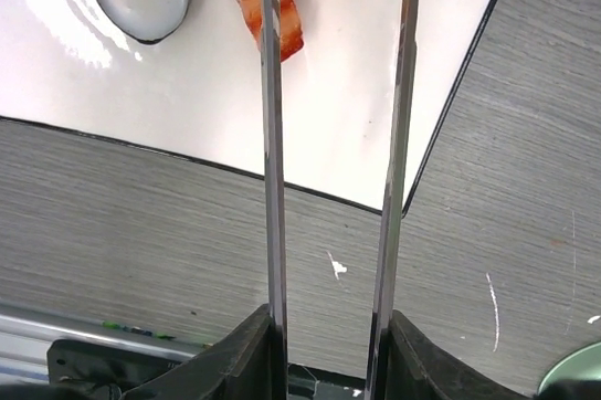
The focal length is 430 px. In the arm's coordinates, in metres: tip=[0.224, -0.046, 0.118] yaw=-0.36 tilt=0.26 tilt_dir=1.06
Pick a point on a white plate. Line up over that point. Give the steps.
White plate: pixel (60, 66)
Spot straight below the gripper: (322, 197)
Error right in the image: about -0.113 m
Error up in the image: about 0.061 m
Image right, in the arm's axes = (cos(yaw), sin(yaw)) = (cos(-0.36), sin(-0.36)) = (0.936, -0.352)
Image up, in the arm's axes = (-sin(yaw), cos(yaw)) = (0.352, 0.936)
Move = error right * image right + error up * image up = -0.113 * (0.936, -0.352) + 0.061 * (0.352, 0.936) = (-0.084, 0.097) m
Target = tip + move = (0.224, -0.046) + (-0.084, 0.097) = (0.140, 0.051) m
Distance to move = sqrt((-0.084)^2 + 0.097^2) = 0.128 m
Lined up before the move (within 0.02 m)? 0.128 >= 0.02, so no
